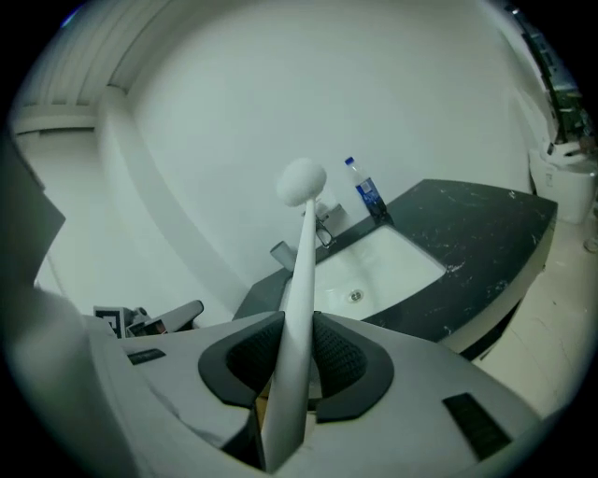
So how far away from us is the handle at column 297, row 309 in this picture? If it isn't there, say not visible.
0.103 metres
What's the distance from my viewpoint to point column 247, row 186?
0.634 metres
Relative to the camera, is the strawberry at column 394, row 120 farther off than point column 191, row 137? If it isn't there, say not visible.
not visible
